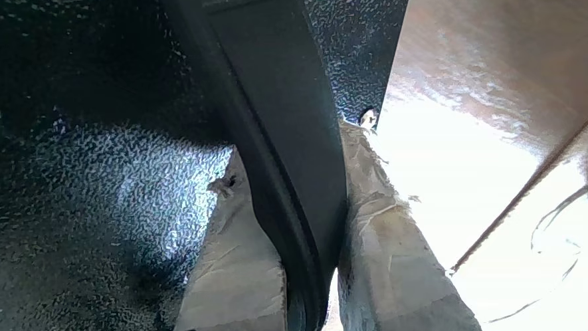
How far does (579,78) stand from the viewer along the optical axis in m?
0.678

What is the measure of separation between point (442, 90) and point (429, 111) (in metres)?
0.031

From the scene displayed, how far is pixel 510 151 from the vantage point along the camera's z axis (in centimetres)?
71.2

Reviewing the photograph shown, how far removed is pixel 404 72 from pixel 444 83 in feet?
0.244

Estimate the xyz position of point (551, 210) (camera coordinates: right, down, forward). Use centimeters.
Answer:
(51.8, 9.1, 89.6)

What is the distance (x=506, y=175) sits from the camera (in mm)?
748

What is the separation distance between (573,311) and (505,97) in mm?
1065

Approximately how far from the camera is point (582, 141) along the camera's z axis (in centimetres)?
79.0

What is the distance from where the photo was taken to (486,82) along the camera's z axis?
23.23 inches

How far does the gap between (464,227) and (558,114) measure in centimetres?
24.0

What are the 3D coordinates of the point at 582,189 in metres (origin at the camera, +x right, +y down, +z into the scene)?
(0.578, 0.047, 0.892)

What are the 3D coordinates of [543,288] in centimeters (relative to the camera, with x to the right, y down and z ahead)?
(63.3, 31.3, 113.0)

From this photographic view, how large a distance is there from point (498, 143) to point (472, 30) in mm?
229

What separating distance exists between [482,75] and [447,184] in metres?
0.183

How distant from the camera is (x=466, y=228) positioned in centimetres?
79.1

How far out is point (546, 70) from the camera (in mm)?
633

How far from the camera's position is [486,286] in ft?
3.222

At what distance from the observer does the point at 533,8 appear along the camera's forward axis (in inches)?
21.63
